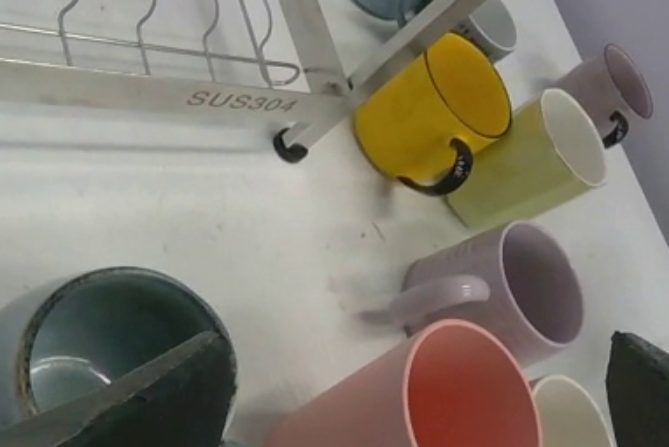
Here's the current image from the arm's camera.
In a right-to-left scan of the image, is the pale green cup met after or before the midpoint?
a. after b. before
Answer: b
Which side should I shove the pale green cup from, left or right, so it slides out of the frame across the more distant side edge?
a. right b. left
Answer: a
